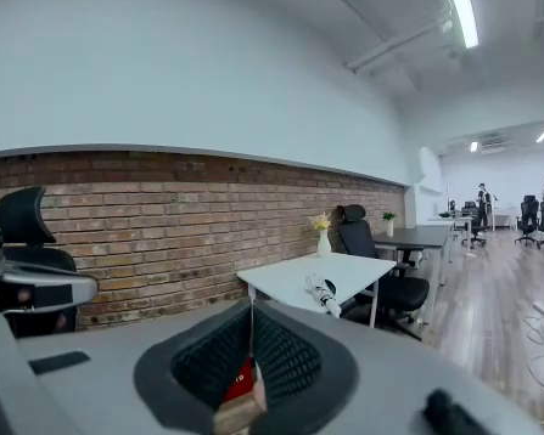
Give an estimate of the distance between the vase @ (324, 247) and the spot at pixel (200, 242). Answer in m. Roughly is fine. Reply in plain English.
=> Straight-line distance, the vase @ (324, 247) to the spot at pixel (200, 242): 0.9 meters.
What's the spatial distance between the spot at pixel (421, 229) and the spot at pixel (342, 227) in m? Roughly is fine. Use a full sentence.
=> The estimated distance from the spot at pixel (342, 227) to the spot at pixel (421, 229) is 1.8 meters.
Is it the spot at pixel (421, 229) or the vase @ (324, 247) that's closer to the camera? Use a full sentence.
=> Comparing how far the spot at pixel (421, 229) and the vase @ (324, 247) are from the camera, the nearer is the vase @ (324, 247).
Tell me how far into the scene the spot at pixel (200, 242) sits, measured from the camera. Answer in m. Roughly is fine. Use a full sentence.
=> The distance between the lens and the spot at pixel (200, 242) is 0.9 meters.
